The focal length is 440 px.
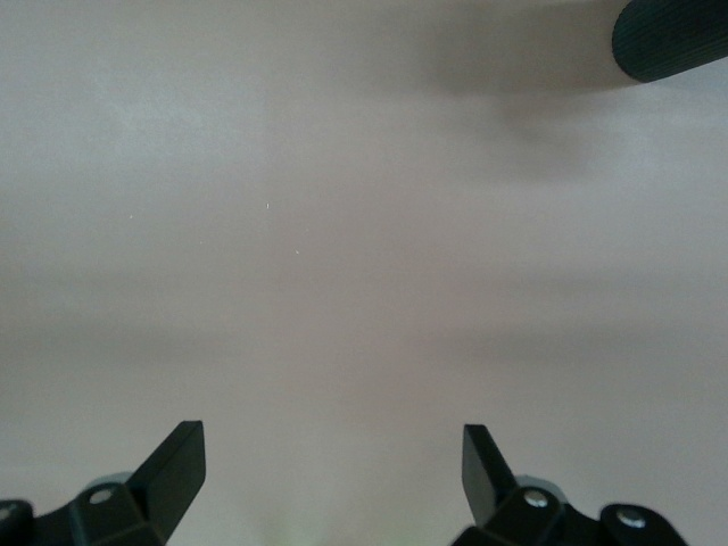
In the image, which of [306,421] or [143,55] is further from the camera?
[306,421]

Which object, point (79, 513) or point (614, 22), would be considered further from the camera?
point (614, 22)

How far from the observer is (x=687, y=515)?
25.18 inches

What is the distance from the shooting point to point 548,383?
0.596 meters

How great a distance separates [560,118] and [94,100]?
556 millimetres

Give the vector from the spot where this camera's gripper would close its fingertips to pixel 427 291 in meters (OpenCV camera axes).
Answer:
(0.088, -0.038, 0.405)

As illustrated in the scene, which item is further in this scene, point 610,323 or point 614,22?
point 610,323

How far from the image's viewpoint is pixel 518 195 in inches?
21.30

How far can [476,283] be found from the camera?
1.857 ft

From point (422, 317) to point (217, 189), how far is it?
30.6 cm

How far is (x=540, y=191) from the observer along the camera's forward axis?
1.771 ft

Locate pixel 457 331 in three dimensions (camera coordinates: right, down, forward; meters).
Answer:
(0.120, 0.075, 0.581)

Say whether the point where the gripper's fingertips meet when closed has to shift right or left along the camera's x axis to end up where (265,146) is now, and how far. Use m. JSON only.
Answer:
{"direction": "left", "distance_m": 0.112}

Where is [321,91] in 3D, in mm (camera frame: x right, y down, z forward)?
(-54, -216, 516)

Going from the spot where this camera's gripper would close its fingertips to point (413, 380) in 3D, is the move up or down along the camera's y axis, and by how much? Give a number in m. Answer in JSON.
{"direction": "down", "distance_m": 0.084}

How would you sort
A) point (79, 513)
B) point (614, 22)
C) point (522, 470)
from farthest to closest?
point (522, 470)
point (614, 22)
point (79, 513)

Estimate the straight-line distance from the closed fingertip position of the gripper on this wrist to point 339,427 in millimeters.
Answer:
476

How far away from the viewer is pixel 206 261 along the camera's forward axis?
0.563 metres

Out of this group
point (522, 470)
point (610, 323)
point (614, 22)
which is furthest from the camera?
point (522, 470)

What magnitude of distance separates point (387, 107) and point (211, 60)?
213 mm

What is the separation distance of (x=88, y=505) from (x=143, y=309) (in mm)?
529

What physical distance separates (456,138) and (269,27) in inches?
9.91

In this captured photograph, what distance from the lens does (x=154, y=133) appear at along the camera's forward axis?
1.735ft

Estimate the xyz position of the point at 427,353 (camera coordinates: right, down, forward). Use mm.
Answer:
(80, 105, 588)

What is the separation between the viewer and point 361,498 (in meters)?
0.640

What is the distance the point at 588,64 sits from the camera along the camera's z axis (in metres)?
0.507

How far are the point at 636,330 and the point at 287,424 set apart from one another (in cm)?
48.9
